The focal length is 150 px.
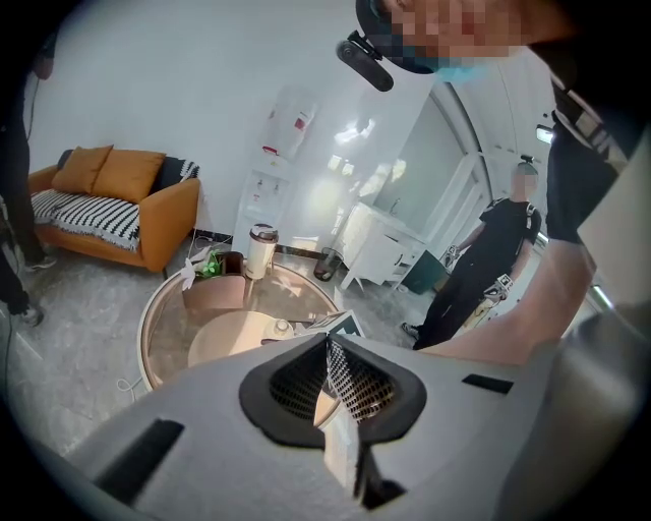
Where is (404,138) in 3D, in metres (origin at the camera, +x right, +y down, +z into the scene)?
(0.825, -1.269, 1.277)

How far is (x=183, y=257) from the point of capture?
2.904ft

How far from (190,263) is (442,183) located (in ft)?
10.268

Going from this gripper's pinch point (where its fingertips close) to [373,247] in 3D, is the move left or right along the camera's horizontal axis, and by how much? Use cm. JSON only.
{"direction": "right", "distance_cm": 40.5}

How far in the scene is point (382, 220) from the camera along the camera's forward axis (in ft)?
4.045

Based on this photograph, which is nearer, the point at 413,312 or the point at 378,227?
the point at 378,227

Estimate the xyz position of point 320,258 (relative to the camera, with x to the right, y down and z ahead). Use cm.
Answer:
(-5.9, 0.8, 157.9)

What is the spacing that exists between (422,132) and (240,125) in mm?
1984

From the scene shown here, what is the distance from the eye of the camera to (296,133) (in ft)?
2.628

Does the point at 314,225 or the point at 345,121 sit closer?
the point at 345,121

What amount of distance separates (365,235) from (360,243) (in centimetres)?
9.2

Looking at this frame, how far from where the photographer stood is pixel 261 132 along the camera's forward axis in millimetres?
763

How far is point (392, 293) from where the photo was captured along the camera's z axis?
75.81 inches

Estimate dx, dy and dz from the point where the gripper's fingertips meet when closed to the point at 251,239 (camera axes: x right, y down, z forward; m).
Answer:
(-0.230, -0.108, 0.316)

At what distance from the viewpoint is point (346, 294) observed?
58.69 inches

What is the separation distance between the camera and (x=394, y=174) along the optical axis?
1.604 m

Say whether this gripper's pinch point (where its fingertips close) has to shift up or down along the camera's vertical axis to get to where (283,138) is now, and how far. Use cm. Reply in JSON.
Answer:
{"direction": "up", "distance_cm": 79.9}

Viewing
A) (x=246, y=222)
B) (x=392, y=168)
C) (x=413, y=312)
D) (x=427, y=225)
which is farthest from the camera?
(x=427, y=225)

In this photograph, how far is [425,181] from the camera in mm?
1870

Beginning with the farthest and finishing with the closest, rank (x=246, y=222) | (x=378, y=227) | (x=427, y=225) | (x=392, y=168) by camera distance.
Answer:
1. (x=427, y=225)
2. (x=392, y=168)
3. (x=378, y=227)
4. (x=246, y=222)

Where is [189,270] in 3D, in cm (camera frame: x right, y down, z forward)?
(-31.4, 2.8, 28.2)

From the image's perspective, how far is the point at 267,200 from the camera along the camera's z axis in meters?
0.936

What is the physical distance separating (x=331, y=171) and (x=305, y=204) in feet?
1.225

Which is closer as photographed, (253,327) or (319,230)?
(253,327)

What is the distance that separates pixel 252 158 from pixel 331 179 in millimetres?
724

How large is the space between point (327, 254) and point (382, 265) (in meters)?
0.597

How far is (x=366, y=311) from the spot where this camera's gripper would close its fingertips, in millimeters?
1445
